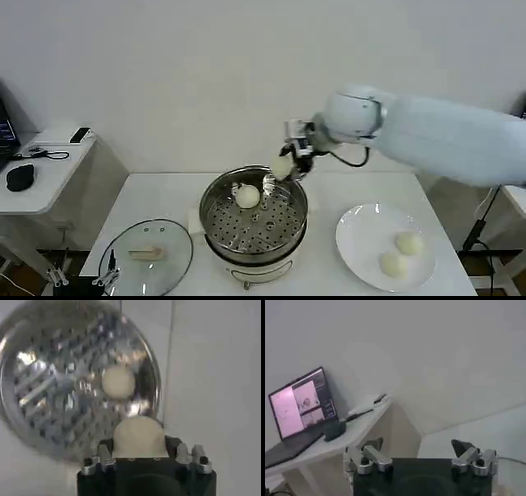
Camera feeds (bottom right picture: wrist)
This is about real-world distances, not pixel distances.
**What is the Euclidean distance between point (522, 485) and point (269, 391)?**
105.7 cm

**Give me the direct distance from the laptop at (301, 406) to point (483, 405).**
76.5 cm

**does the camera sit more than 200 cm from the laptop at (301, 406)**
No

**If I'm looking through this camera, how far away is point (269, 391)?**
90.2 cm

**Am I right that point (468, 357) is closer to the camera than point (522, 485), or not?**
No

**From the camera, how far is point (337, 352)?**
73.9 cm

